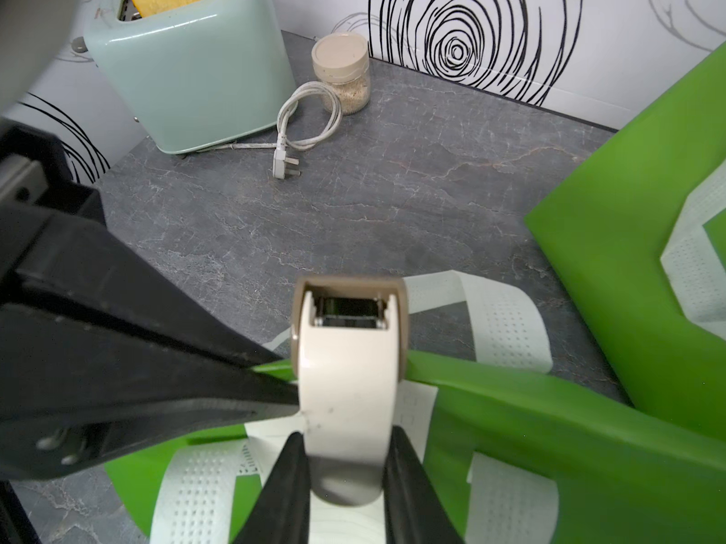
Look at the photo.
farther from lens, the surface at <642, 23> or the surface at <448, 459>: The surface at <642, 23>
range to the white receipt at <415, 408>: 9.8cm
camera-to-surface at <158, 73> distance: 35.5cm
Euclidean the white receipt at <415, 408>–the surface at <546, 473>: 4.4cm
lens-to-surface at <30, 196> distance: 8.0cm
